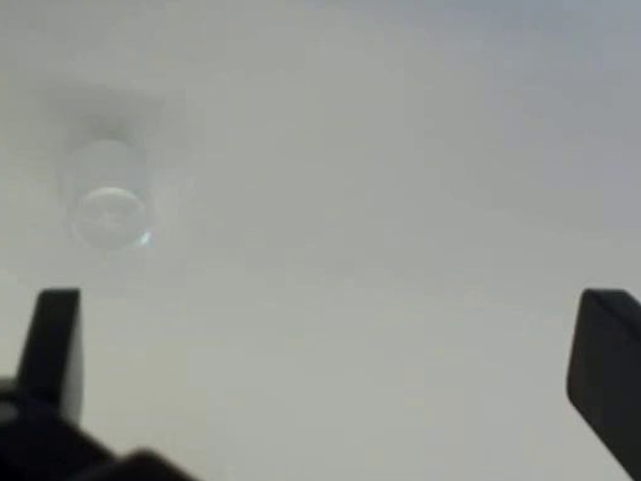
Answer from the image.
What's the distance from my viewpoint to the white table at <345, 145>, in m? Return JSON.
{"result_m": 0.256}

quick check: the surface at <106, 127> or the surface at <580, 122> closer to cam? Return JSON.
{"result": "surface at <106, 127>"}

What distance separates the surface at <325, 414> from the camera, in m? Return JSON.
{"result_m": 0.286}

